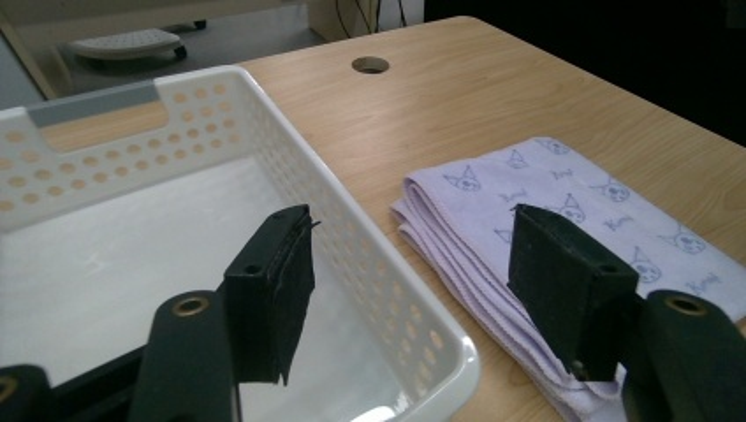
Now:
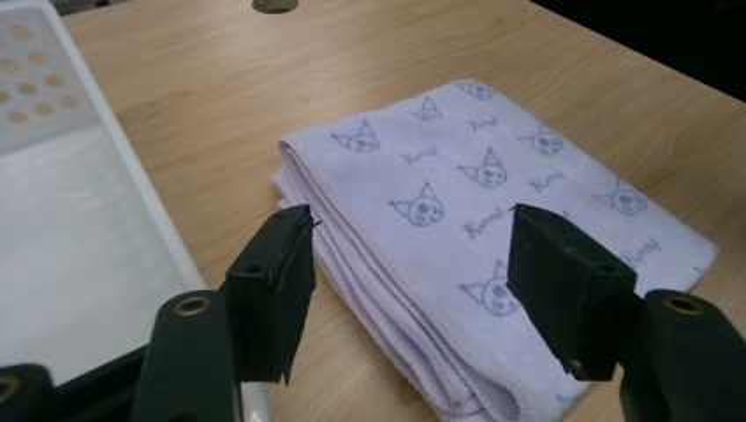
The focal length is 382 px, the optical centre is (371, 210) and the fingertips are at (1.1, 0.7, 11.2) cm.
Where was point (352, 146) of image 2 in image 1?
[460, 186]
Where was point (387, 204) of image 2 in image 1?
[493, 232]
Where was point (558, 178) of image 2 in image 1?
[628, 220]
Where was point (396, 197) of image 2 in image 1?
[499, 227]
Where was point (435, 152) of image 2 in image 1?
[525, 194]
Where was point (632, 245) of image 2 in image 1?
[695, 277]
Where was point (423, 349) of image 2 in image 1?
[537, 337]
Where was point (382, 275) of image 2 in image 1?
[496, 284]
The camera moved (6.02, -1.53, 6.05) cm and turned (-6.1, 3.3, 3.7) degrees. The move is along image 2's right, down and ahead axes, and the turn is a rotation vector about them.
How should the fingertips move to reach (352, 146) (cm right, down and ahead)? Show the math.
In image 1: (460, 186)
Lens distortion: small
With the camera's turn undone = (460, 186) rotated by (6.1, -3.3, -3.7) degrees = (435, 140)
Disparity in x = 435 - 352 = 83 px
Pixels from centre = 435 - 371 = 64 px
Depth = (focal length · move right - pixels from centre · move ahead) / disparity = (382 · 6.02 - 64 · 6.05) / 83 = (2299.64 - 387.2) / 83 = 1912.44 / 83 = 23.0 cm
Right of the camera = (x - centre x) · depth / focal length = (352 - 371) · 23.0 / 382 = -1.1 cm
Down from the camera = (y - centre y) · depth / focal length = (146 - 210) · 23.0 / 382 = -3.9 cm
Offset = (right, down, depth) - fingertips = (-1.1, -3.9, 23.0) - (1.1, 0.7, 11.2) = (-2.2, -4.6, 11.8) cm
Between the fingers? no
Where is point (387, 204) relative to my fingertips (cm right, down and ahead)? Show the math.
In image 1: (493, 232)
Lens distortion: small
With the camera's turn undone = (493, 232) rotated by (6.1, -3.3, -3.7) degrees = (469, 184)
Disparity in x = 469 - 387 = 82 px
Pixels from centre = 469 - 371 = 98 px
Depth = (focal length · move right - pixels from centre · move ahead) / disparity = (382 · 6.02 - 98 · 6.05) / 82 = (2299.64 - 592.9) / 82 = 1706.74 / 82 = 20.8 cm
Right of the camera = (x - centre x) · depth / focal length = (387 - 371) · 20.8 / 382 = 0.9 cm
Down from the camera = (y - centre y) · depth / focal length = (204 - 210) · 20.8 / 382 = -0.3 cm
Offset = (right, down, depth) - fingertips = (0.9, -0.3, 20.8) - (1.1, 0.7, 11.2) = (-0.2, -1.0, 9.6) cm
Between the fingers? no
